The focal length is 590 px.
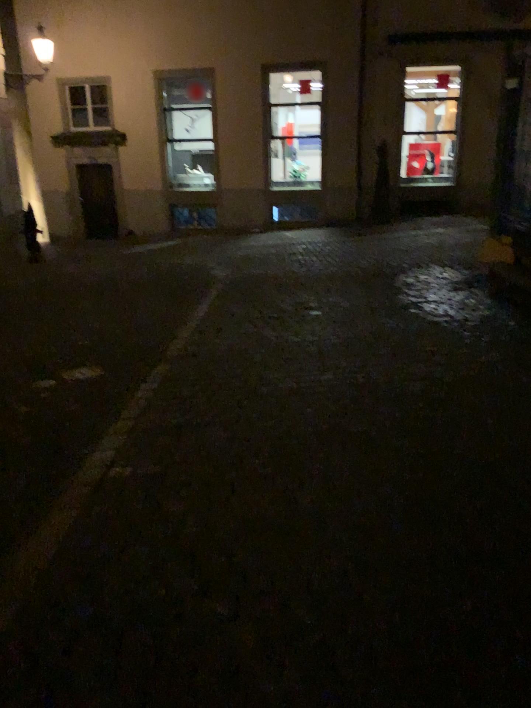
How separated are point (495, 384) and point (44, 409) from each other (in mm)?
3084

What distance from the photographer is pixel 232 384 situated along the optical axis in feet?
14.4

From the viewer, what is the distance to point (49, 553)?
2455 millimetres

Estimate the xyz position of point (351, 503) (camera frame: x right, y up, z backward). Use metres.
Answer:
(0.39, -0.71, -2.66)

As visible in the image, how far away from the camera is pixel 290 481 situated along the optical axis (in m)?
2.91

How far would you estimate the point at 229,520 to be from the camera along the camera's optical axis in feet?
8.57

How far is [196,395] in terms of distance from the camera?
424 centimetres

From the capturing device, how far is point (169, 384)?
14.8ft

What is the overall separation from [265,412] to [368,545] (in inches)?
61.9

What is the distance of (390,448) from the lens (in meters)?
3.18

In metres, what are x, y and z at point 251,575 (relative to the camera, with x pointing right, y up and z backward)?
(-0.05, -0.87, -2.22)

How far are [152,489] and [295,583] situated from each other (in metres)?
1.04

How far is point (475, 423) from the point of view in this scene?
341cm

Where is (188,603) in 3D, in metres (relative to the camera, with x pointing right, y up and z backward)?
(-0.27, -0.90, -2.07)

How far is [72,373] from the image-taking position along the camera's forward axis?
4.78 m
